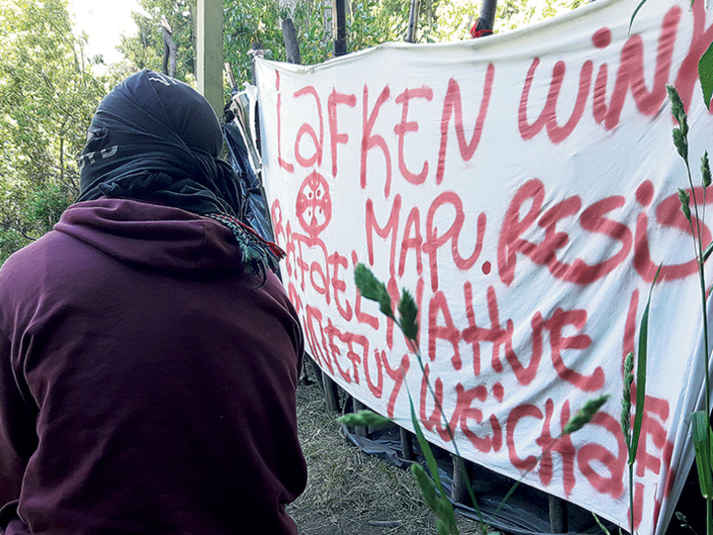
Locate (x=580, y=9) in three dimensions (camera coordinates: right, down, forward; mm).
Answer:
(584, -673, 1706)

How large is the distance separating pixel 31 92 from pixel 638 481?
10.1m

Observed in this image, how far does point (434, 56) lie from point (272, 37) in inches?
237

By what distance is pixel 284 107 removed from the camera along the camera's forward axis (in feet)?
11.4

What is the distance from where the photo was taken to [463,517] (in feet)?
8.77

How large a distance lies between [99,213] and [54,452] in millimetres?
407

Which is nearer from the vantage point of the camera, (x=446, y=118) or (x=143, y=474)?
(x=143, y=474)

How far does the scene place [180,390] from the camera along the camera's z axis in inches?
42.8

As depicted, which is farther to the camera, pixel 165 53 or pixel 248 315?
pixel 165 53

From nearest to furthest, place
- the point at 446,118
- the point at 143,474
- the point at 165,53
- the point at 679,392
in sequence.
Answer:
the point at 143,474 → the point at 679,392 → the point at 446,118 → the point at 165,53

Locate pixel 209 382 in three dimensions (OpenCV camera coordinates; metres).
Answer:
(-0.25, 0.20, 1.11)

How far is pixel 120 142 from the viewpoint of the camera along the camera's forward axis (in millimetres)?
1346

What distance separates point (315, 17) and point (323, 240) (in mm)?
5676

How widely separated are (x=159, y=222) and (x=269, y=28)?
7.24 meters

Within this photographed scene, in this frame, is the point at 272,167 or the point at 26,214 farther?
the point at 26,214

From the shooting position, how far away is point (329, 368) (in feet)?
10.8

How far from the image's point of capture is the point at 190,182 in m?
1.36

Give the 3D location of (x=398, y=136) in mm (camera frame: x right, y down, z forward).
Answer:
(161, -505, 2508)

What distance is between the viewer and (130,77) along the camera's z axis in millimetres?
1392

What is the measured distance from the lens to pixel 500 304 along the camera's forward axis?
207 centimetres

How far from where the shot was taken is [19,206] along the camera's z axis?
8.87 meters

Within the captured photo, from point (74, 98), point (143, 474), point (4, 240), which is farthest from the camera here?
point (74, 98)

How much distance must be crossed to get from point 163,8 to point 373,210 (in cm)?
1324
